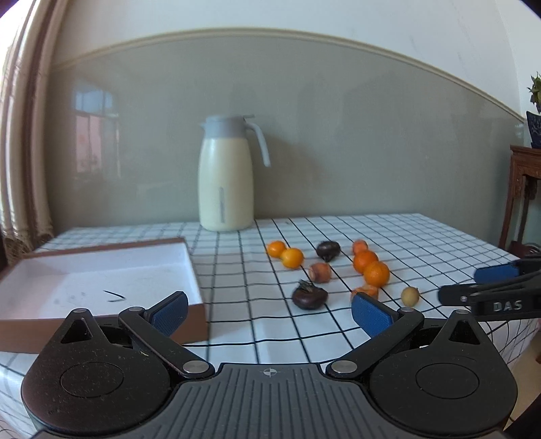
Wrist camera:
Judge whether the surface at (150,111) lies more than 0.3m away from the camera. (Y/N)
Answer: Y
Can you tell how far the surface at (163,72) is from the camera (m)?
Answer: 0.558m
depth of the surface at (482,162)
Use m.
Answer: 0.789m
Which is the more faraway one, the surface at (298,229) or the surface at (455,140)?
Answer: the surface at (455,140)
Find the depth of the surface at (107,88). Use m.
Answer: 0.537m
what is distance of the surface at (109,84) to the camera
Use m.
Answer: 0.535m
